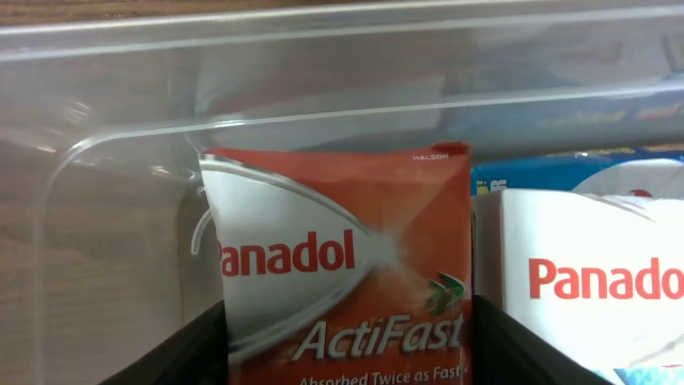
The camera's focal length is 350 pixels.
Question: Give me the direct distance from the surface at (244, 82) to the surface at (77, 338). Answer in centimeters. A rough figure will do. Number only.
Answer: 12

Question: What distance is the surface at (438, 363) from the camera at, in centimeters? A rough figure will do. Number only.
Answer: 8

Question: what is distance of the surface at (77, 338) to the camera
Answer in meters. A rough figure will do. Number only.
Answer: 0.14

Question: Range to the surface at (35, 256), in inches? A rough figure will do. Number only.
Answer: 5

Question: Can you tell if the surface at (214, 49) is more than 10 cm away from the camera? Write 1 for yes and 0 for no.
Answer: 1

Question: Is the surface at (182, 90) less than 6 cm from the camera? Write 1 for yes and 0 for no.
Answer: 0

